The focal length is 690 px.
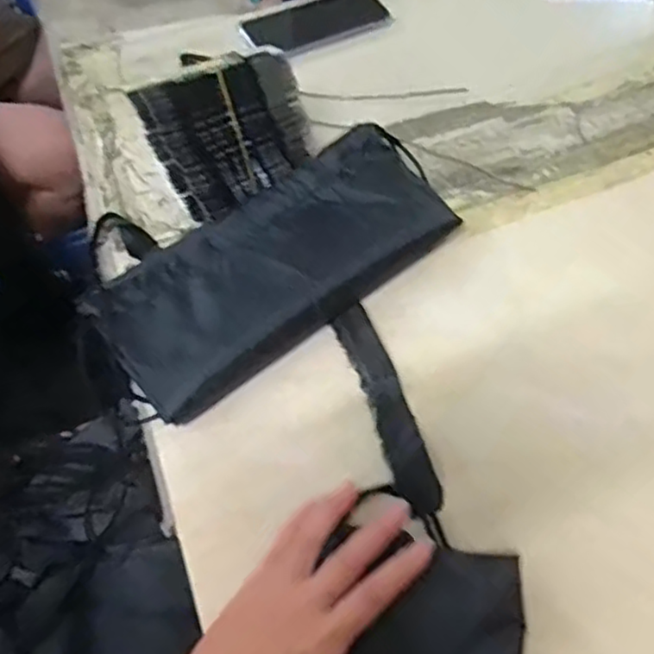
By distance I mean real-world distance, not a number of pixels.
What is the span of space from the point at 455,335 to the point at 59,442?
2.004 feet

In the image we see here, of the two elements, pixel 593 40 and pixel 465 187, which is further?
pixel 593 40

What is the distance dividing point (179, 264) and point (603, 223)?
0.332 m

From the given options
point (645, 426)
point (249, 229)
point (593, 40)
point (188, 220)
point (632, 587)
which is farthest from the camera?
point (593, 40)

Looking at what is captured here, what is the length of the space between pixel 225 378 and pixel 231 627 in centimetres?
16.2

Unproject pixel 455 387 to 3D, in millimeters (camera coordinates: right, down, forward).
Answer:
(88, 41, 473)

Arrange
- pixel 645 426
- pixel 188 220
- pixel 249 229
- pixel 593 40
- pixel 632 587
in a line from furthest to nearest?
pixel 593 40 → pixel 188 220 → pixel 249 229 → pixel 645 426 → pixel 632 587

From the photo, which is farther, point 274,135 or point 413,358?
point 274,135

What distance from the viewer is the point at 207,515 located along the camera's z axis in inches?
17.24

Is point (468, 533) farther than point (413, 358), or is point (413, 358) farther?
point (413, 358)

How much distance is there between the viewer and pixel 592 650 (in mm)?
376

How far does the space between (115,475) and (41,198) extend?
445 mm

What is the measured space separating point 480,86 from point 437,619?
490mm

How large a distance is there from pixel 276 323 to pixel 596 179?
0.992 feet

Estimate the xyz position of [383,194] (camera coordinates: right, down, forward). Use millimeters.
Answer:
(43, -101, 531)

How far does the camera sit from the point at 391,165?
1.766 ft

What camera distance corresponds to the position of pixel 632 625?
38.3 cm

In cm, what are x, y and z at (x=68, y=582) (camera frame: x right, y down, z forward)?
(-29.0, 28.7, 77.9)

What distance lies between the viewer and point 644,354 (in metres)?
0.473

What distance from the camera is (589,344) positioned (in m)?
0.484

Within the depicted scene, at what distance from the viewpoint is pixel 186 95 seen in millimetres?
514

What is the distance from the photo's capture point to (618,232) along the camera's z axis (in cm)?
54.3

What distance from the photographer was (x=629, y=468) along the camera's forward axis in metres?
0.428
